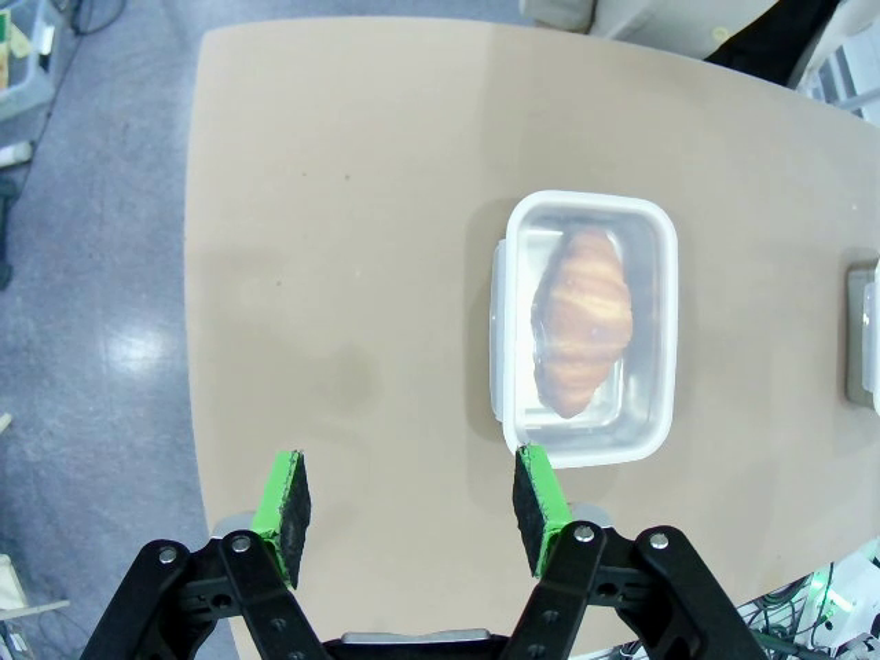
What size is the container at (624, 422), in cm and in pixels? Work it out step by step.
Actual span ≈ 21.0 cm
Opposite edges: (583, 193), (583, 465)
Span in pixels = 465 − 193 = 272 px
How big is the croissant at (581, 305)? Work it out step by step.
Actual span ≈ 13.8 cm
Opposite edges: (578, 232), (586, 408)
Span in pixels = √((586 − 578)² + (408 − 232)²) = 176 px
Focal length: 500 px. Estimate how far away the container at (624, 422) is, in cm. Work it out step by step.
Depth = focal length × actual span ÷ span in pixels = 500 × 21.0 ÷ 272 = 38.6 cm
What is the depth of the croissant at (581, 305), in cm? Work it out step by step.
Depth = focal length × actual span ÷ span in pixels = 500 × 13.8 ÷ 176 = 39.2 cm
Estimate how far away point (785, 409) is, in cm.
43.4
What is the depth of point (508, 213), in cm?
37.8
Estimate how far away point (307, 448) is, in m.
0.372
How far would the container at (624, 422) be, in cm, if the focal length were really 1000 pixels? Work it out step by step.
Depth = focal length × actual span ÷ span in pixels = 1000 × 21.0 ÷ 272 = 77.2 cm
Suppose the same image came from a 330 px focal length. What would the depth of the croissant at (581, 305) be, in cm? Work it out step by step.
Depth = focal length × actual span ÷ span in pixels = 330 × 13.8 ÷ 176 = 25.9 cm
